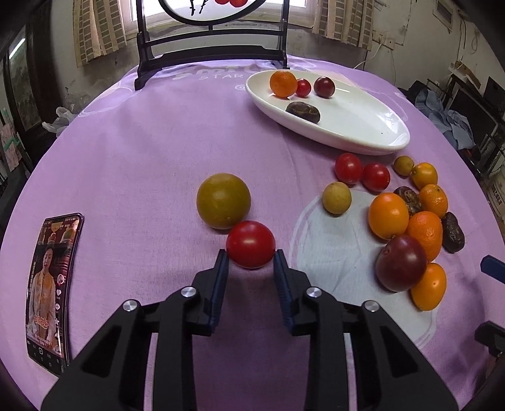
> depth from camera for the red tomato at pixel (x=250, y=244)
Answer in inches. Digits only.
4.3
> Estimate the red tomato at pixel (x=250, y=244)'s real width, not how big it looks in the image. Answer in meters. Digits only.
0.030
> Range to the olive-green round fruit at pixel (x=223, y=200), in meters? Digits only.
0.120
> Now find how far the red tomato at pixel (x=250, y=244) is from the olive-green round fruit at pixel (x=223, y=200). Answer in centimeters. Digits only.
3.2
